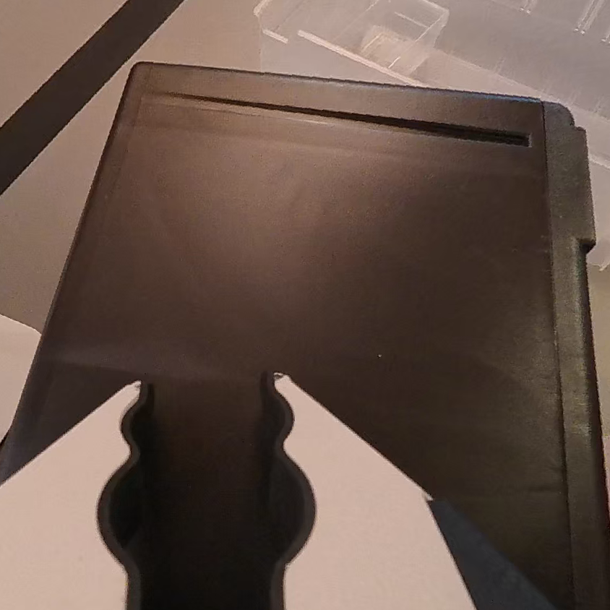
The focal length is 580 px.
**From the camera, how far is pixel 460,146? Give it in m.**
0.227 m

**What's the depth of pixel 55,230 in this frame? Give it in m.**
0.457 m

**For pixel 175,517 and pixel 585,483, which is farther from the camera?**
Pixel 585,483

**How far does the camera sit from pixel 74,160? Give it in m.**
0.504 m

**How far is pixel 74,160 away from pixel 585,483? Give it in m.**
0.467 m

